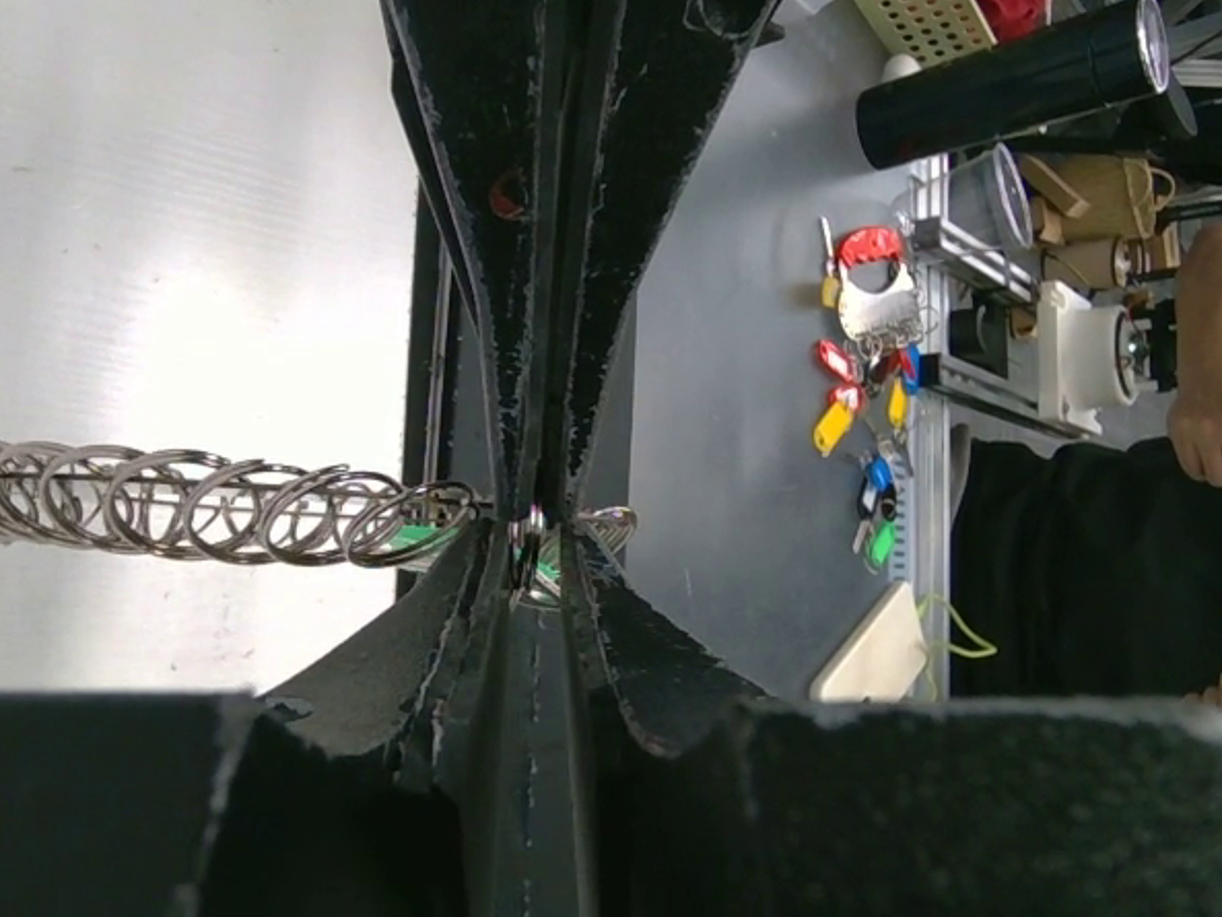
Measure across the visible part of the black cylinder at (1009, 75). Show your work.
Actual size ≈ 6.5 cm
Endpoints: (1000, 46), (1027, 128)
Apparent size = √((1027 - 1000)² + (128 - 46)²) = 86 px
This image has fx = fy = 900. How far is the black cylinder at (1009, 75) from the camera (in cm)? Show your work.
Depth = focal length × actual size / apparent size = 900 × 6.5 / 86 = 68.0 cm
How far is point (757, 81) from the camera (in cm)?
63.9
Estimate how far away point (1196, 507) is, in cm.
90.6
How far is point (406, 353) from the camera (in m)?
0.42
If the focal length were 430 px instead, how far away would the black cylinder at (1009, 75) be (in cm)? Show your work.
Depth = focal length × actual size / apparent size = 430 × 6.5 / 86 = 32.5 cm
